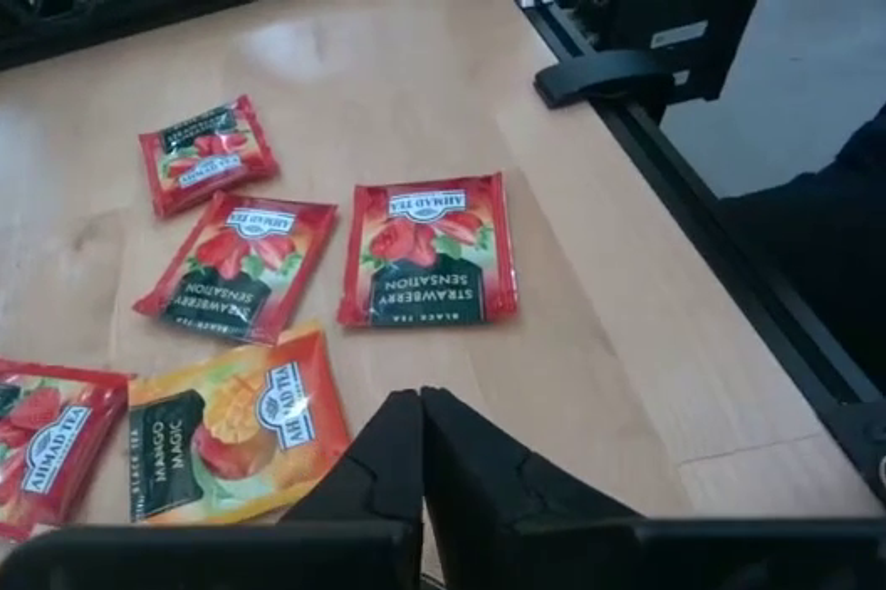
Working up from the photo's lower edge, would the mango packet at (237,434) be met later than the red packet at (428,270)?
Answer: no
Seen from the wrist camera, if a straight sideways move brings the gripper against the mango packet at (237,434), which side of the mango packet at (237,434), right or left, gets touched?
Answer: right
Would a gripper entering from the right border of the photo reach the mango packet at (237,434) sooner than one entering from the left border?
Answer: no
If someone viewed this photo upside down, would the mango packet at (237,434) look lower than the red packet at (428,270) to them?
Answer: no
